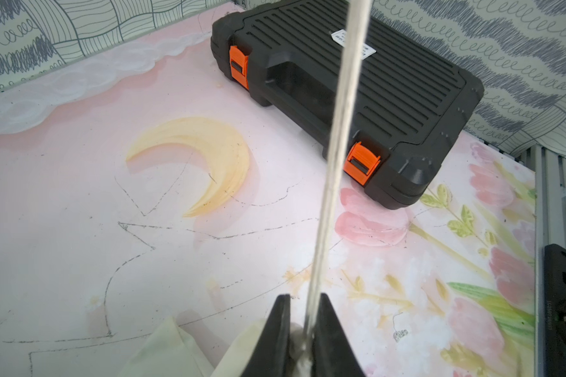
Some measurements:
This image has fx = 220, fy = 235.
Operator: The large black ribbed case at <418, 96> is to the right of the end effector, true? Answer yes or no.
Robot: yes
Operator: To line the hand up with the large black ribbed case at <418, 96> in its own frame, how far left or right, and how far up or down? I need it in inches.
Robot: 6.4 in to the right, 2.1 in up
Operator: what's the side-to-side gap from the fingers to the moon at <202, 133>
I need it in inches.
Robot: 5.6 in to the left
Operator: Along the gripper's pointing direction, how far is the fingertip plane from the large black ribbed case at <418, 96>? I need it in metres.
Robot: ~0.260 m
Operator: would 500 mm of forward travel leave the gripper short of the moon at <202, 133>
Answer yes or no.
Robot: no
